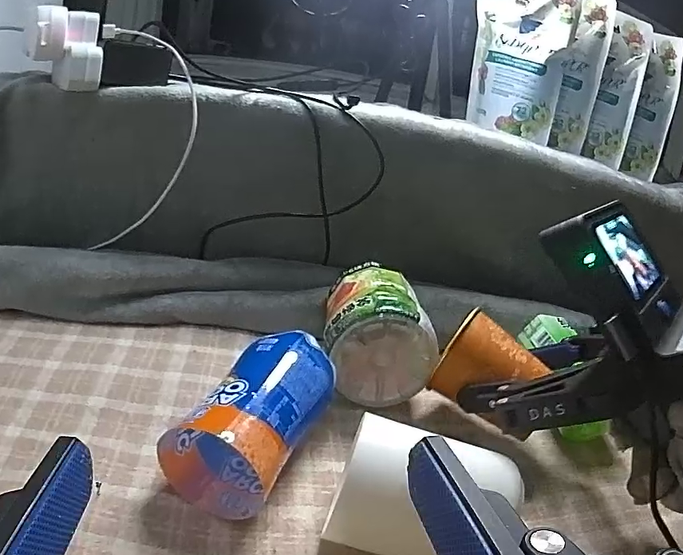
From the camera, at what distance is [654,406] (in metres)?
0.206

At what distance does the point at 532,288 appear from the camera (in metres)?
0.493

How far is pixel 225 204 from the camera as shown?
16.43 inches

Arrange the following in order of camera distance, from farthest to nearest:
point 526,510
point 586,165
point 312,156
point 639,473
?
point 586,165, point 312,156, point 526,510, point 639,473

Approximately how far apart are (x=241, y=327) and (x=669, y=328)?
12.71 inches

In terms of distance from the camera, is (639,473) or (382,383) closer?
(639,473)

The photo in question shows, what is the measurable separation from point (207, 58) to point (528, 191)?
2.965 feet

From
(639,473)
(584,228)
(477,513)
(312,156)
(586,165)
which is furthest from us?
(586,165)

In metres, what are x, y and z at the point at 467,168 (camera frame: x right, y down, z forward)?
(0.117, -0.099, 0.432)

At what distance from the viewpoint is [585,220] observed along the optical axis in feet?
0.736

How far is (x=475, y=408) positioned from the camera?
0.309m

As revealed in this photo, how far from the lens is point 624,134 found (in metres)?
0.556

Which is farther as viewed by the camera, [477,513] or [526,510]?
[526,510]

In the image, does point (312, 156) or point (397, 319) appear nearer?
point (397, 319)

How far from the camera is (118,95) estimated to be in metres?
0.365

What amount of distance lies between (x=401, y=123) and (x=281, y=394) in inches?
10.31

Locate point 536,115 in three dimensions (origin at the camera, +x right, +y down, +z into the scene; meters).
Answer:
(0.237, -0.191, 0.530)

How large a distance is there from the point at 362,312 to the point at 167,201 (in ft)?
0.666

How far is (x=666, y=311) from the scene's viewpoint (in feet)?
0.693

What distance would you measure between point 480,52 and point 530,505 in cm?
49.4

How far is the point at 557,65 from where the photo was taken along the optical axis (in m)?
0.507

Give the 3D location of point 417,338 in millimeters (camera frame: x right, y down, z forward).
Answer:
(53, 41, 337)

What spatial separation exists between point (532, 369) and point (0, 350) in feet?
1.322
